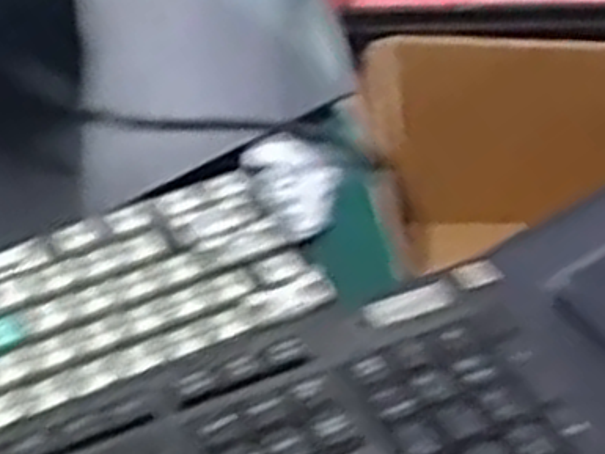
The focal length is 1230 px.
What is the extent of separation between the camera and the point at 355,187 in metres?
0.589

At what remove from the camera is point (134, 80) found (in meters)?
0.649

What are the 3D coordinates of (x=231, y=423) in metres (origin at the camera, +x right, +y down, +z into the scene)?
(-0.026, 0.073, 0.460)

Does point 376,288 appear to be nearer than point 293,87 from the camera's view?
Yes

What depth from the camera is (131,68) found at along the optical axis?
2.133ft

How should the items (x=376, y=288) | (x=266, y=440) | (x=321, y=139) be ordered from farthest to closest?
(x=321, y=139) → (x=376, y=288) → (x=266, y=440)

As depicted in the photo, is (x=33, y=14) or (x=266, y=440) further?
(x=33, y=14)

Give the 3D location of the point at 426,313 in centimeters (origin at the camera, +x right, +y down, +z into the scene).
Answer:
(5.1, 3.5, 49.9)

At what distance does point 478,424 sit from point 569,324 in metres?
0.199

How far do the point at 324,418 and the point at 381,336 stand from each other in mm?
48

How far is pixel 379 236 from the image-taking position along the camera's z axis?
0.566 metres

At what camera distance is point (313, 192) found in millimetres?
571

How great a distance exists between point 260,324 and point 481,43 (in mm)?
929

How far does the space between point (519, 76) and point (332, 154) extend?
0.824 metres

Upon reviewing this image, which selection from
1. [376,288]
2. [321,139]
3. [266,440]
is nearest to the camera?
[266,440]

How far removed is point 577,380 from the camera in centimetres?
61.5

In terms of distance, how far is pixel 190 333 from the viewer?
1.647 ft

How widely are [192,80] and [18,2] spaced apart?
0.116 meters

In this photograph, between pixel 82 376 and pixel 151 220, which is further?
pixel 151 220

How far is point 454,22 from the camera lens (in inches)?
58.19

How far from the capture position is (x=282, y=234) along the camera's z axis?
54.9cm

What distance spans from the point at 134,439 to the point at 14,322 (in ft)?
0.275

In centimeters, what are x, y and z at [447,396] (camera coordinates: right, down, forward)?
(5.6, 6.6, 47.3)
